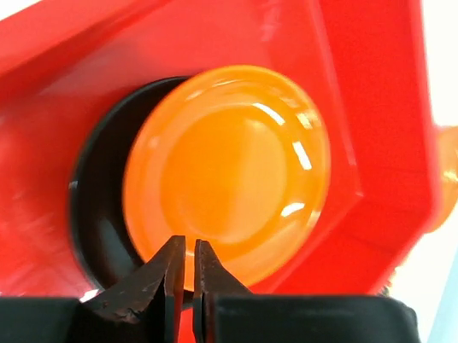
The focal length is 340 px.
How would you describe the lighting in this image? The lighting is bright, with white glare reflecting off shiny surfaces.
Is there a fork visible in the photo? No, there is no fork in view.
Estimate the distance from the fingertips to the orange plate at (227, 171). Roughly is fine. Approx. 9 centimetres
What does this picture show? A dark gripper is over a red bin that holds a shiny orange plate lying on top of a black plate.
